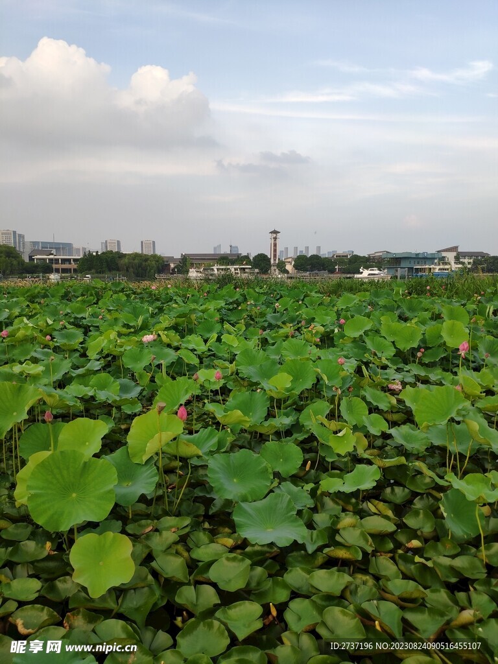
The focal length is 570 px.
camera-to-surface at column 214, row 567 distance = 2.98 metres.
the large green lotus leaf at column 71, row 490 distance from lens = 2.99 metres.
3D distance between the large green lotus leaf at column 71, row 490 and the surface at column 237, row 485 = 0.88 metres.
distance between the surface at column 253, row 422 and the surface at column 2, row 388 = 1.44 metres.
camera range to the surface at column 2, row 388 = 3.22 metres.
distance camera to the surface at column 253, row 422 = 3.40 metres.
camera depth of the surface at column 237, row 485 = 3.16 metres.
